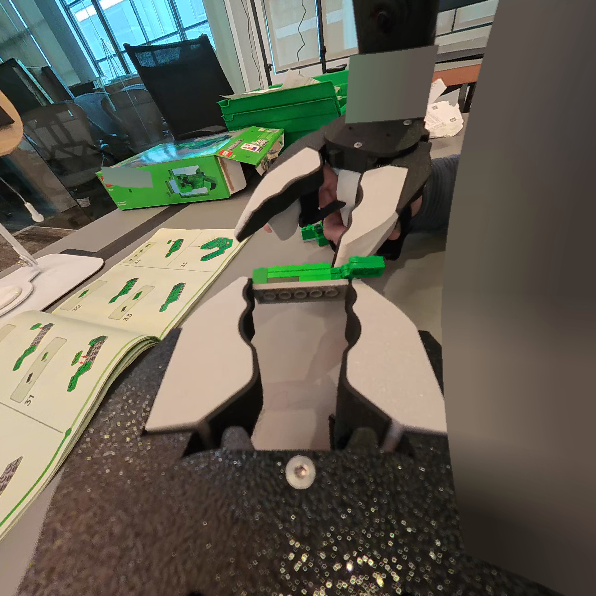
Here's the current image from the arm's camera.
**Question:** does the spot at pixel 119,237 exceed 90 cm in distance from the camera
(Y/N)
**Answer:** N.

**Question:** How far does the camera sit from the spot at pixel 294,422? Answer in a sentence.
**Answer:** That's 16.1 cm.

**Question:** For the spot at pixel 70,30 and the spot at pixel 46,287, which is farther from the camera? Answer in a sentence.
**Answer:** The spot at pixel 70,30 is deeper.

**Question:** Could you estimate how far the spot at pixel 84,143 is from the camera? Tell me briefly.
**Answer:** Estimated at 253.2 cm.

